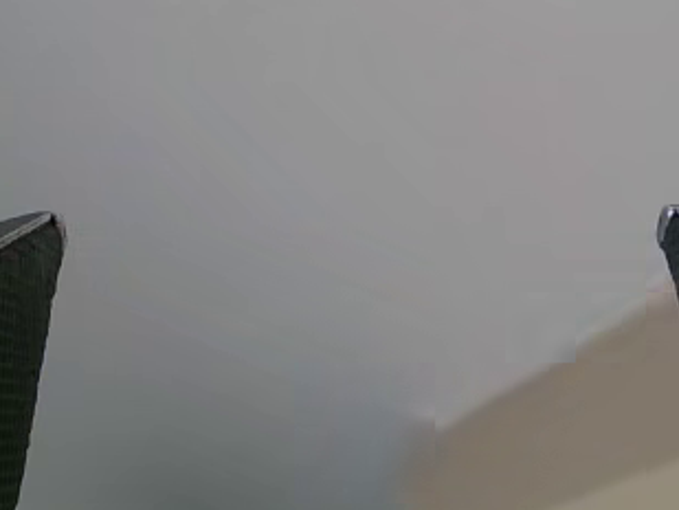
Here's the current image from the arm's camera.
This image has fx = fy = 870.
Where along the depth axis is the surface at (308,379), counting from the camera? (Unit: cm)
85.6cm
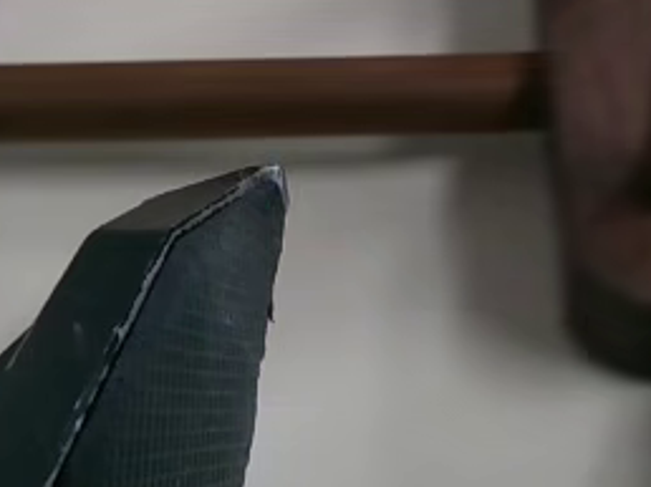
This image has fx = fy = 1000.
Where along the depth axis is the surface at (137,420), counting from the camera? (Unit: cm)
7.2cm
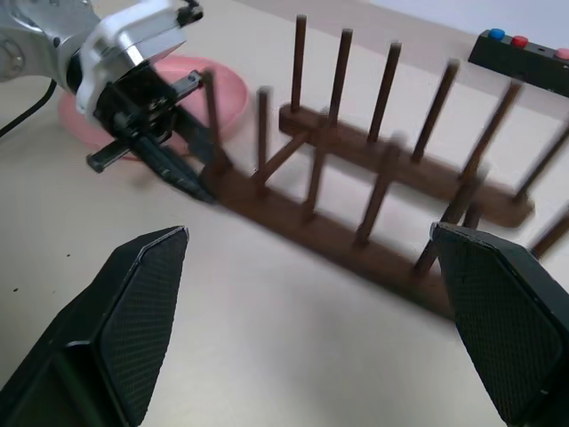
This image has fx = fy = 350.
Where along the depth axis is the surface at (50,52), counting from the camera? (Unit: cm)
24.4cm
